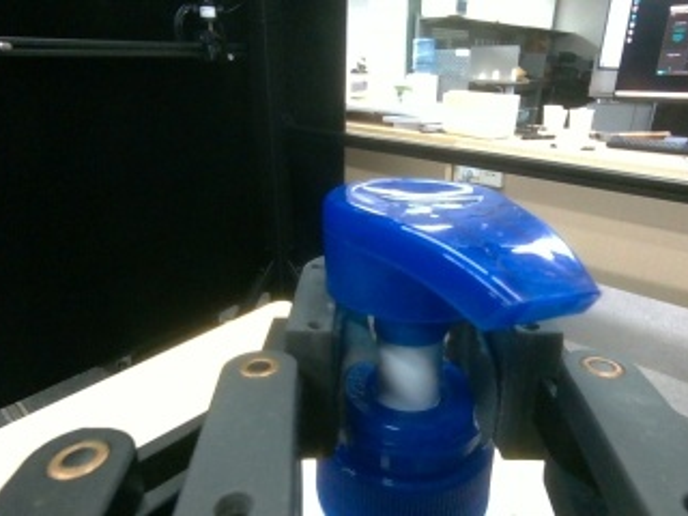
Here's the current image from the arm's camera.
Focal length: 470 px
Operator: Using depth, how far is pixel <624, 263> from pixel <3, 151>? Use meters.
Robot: 1.689 m
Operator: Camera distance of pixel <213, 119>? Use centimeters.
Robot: 144.6 cm
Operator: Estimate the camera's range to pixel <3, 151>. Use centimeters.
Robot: 109.8 cm
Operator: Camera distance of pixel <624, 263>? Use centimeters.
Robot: 139.1 cm
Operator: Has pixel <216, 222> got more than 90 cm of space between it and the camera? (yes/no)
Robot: Yes
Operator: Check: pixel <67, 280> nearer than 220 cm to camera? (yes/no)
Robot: Yes
